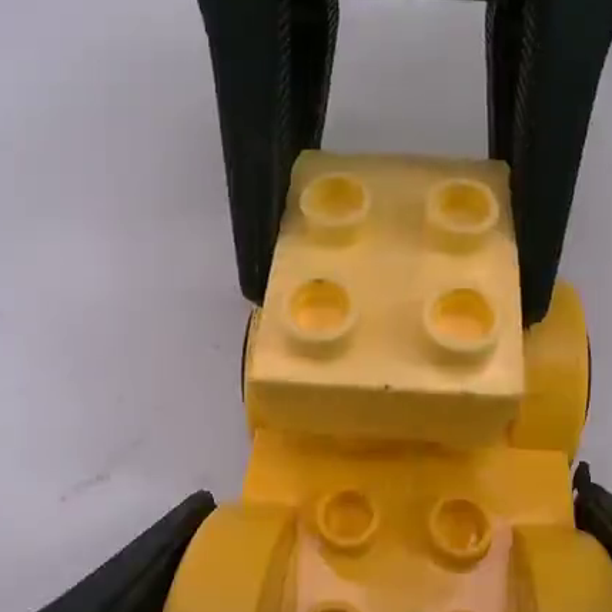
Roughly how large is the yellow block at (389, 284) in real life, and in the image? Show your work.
Physical span ≈ 4.0 cm
Edge pixels: (381, 437), (397, 157)
Span in the image = √((397 − 381)² + (437 − 157)²) = 280 px
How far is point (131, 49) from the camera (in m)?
0.213
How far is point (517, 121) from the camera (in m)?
0.073
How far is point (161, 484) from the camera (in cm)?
10.8
